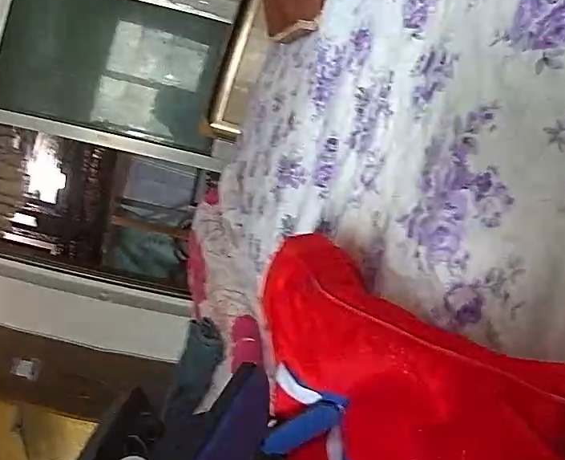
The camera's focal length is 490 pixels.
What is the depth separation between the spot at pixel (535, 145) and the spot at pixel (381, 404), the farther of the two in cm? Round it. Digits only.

3

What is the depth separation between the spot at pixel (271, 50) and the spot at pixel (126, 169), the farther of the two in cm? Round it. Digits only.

106

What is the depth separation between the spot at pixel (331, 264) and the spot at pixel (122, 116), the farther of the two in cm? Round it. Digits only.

150

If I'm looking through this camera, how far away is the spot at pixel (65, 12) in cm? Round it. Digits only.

158

